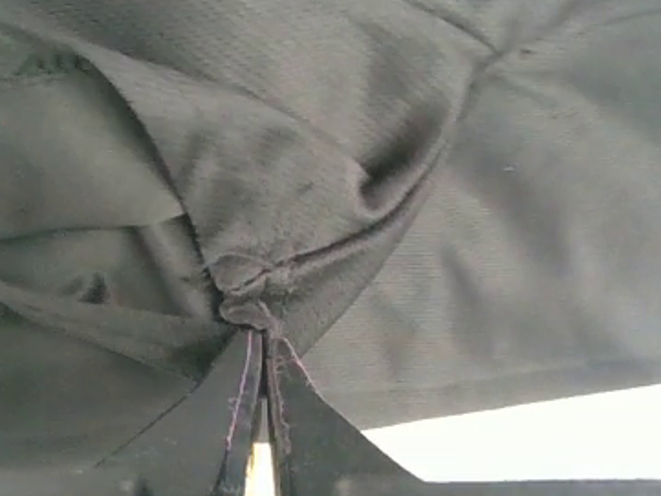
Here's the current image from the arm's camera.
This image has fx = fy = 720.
| distance from camera to the surface at x=110, y=260 | 14.1cm |
| estimated depth of the surface at x=21, y=53 | 12.3cm |
| distance the surface at x=482, y=388 to the surface at x=482, y=431 | 1.5cm |
| the surface at x=508, y=354 z-depth | 19.7cm |
